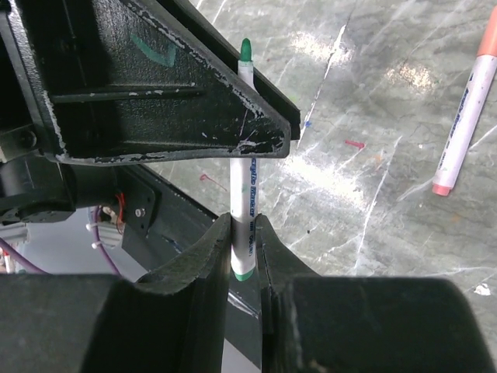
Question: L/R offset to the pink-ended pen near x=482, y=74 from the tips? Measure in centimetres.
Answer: It comes to 14.9 cm to the right.

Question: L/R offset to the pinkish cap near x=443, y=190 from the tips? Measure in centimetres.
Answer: It comes to 13.5 cm to the right.

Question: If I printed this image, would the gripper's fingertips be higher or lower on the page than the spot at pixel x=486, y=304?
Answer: In the image, the gripper's fingertips appear higher than the spot at pixel x=486, y=304.

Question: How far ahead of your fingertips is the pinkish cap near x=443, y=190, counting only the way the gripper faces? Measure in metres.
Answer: Approx. 0.050 m.

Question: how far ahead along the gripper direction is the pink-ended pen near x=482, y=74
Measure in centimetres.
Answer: 9.6 cm along the approach axis.

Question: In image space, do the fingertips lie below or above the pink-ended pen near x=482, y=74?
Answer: In the picture, the fingertips are below the pink-ended pen near x=482, y=74.

